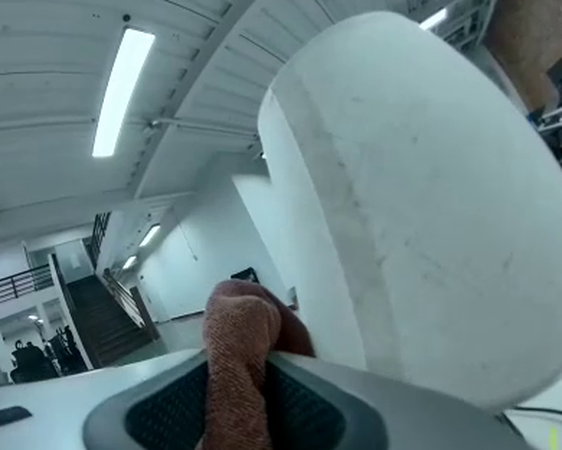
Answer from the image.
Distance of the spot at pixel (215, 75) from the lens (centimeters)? Close to 204.4 cm.
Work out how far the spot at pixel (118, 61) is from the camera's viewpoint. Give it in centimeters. The camera is 95.3 cm from the spot at pixel (118, 61).
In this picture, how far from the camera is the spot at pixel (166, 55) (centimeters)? About 148.8 cm from the camera.
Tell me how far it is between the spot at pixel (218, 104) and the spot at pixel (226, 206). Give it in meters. approx 1.632 m
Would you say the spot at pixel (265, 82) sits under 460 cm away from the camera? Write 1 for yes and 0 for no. 1
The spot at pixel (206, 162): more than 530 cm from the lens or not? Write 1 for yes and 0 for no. 0
